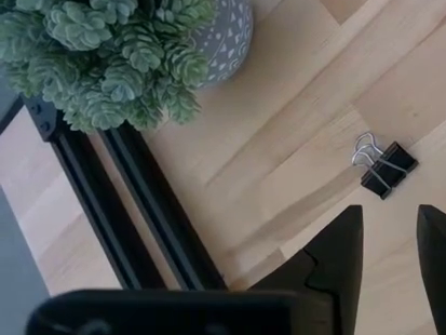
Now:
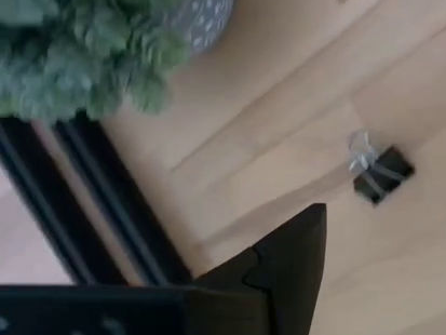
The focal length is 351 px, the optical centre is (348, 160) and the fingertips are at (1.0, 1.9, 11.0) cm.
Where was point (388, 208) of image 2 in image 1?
[394, 200]
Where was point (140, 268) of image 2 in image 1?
[180, 275]
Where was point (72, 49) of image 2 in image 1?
[122, 68]
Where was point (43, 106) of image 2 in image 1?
[100, 115]
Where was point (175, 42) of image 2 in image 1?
[199, 59]
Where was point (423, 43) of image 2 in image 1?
[414, 49]
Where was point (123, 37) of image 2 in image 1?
[159, 57]
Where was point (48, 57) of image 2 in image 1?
[105, 77]
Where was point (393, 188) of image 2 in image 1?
[399, 182]
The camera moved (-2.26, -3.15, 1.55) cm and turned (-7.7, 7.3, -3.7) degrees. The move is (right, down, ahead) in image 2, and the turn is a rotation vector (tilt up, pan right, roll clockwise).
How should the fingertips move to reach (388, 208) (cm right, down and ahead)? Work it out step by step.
Match in image 1: (394, 200)
Lens distortion: small
With the camera's turn undone = (394, 200) rotated by (7.7, -7.3, 3.7) degrees = (348, 154)
Shift in y = 154 - 208 = -54 px
Pixels from centre = 154 - 160 = -6 px
Depth = (focal length * move down - pixels from centre * move ahead) / shift = (351 * (-3.15) - (-6) * 1.55) / (-54) = (-1105.65 - (-9.3)) / (-54) = -1096.35 / (-54) = 20.3 cm
Right of the camera = (x - centre x) * depth / focal length = (388 - 348) * 20.3 / 351 = 2.3 cm
Down from the camera = (y - centre y) * depth / focal length = (208 - 160) * 20.3 / 351 = 2.8 cm
From the fingertips = (right, down, depth) - fingertips = (2.3, 2.8, 20.3) - (1.0, 1.9, 11.0) = (1.3, 0.9, 9.3) cm
Between the fingers? no
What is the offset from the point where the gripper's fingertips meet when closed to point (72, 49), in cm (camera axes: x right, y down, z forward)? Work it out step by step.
Match in image 1: (122, 68)
Lens distortion: small
With the camera's turn undone = (122, 68) rotated by (7.7, -7.3, 3.7) degrees = (47, -16)
Shift in y = -16 - 49 = -65 px
Pixels from centre = -16 - 160 = -176 px
Depth = (focal length * move down - pixels from centre * move ahead) / shift = (351 * (-3.15) - (-176) * 1.55) / (-65) = (-1105.65 - (-272.8)) / (-65) = -832.85 / (-65) = 12.8 cm
Right of the camera: about -10.2 cm
Down from the camera: about -4.2 cm
From the fingertips = (right, down, depth) - fingertips = (-10.2, -4.2, 12.8) - (1.0, 1.9, 11.0) = (-11.2, -6.1, 1.8) cm
Between the fingers? no
